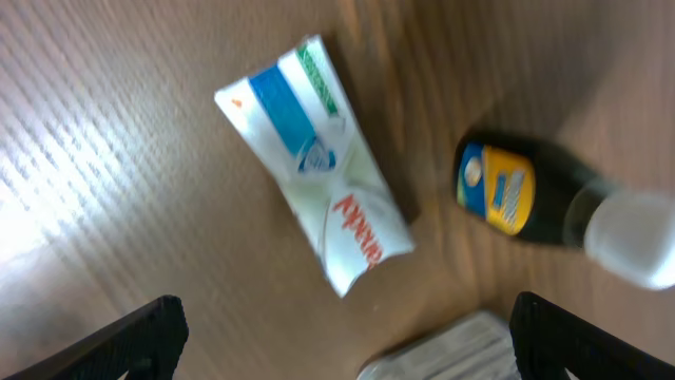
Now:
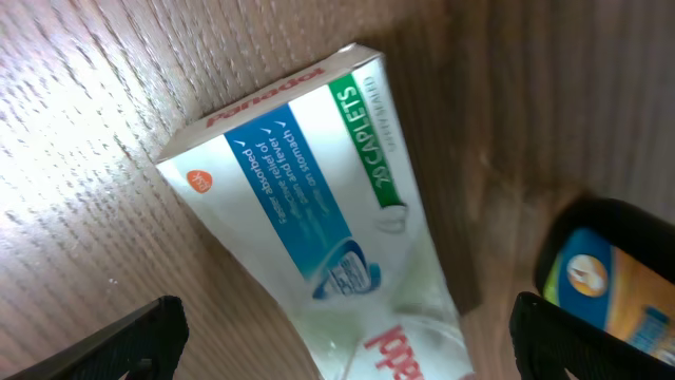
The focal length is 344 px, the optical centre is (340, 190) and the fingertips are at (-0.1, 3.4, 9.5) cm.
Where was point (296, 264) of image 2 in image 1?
[288, 149]
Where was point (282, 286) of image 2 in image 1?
[280, 164]
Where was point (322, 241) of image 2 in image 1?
[299, 135]
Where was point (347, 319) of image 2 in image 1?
[319, 188]
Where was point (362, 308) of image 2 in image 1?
[327, 180]
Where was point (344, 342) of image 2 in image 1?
[319, 205]
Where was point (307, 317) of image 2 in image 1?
[296, 185]
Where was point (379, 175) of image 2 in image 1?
[325, 99]
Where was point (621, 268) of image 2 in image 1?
[486, 157]
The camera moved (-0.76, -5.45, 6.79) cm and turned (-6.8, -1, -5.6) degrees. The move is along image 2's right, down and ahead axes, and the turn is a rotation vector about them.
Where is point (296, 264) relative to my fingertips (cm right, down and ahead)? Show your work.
Match in image 1: (288, 149)
Lens distortion: small
With the camera's turn undone = (288, 149) rotated by (6.8, 1, 5.6) degrees = (299, 102)
Shift in y = 102 − 264 = -162 px
Pixels from centre = 102 − 190 = -88 px
Depth = (focal length × move down − pixels from centre × move ahead) ÷ shift = (344 × (-5.45) − (-88) × 6.79) ÷ (-162) = (-1874.8 − (-597.52)) ÷ (-162) = -1277.28 ÷ (-162) = 7.9 cm
Right of the camera = (x − centre x) × depth ÷ focal length = (296 − 340) × 7.9 ÷ 344 = -1.0 cm
Down from the camera = (y − centre y) × depth ÷ focal length = (264 − 190) × 7.9 ÷ 344 = 1.7 cm
From the fingertips = (right, down, depth) − fingertips = (-1.0, 1.7, 7.9) − (-0.1, 3.4, 9.5) = (-0.9, -1.7, -1.6) cm
Would closing now pinch that exact spot? no
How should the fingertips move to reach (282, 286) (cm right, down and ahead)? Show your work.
Match in image 1: (280, 164)
Lens distortion: small
With the camera's turn undone = (280, 164) rotated by (6.8, 1, 5.6) degrees = (290, 117)
Shift in y = 117 − 286 = -169 px
Pixels from centre = 117 − 190 = -73 px
Depth = (focal length × move down − pixels from centre × move ahead) ÷ shift = (344 × (-5.45) − (-73) × 6.79) ÷ (-169) = (-1874.8 − (-495.67)) ÷ (-169) = -1379.13 ÷ (-169) = 8.2 cm
Right of the camera = (x − centre x) × depth ÷ focal length = (282 − 340) × 8.2 ÷ 344 = -1.4 cm
Down from the camera = (y − centre y) × depth ÷ focal length = (286 − 190) × 8.2 ÷ 344 = 2.3 cm
From the fingertips = (right, down, depth) − fingertips = (-1.4, 2.3, 8.2) − (-0.1, 3.4, 9.5) = (-1.3, -1.1, -1.3) cm
Would closing now pinch that exact spot? maybe
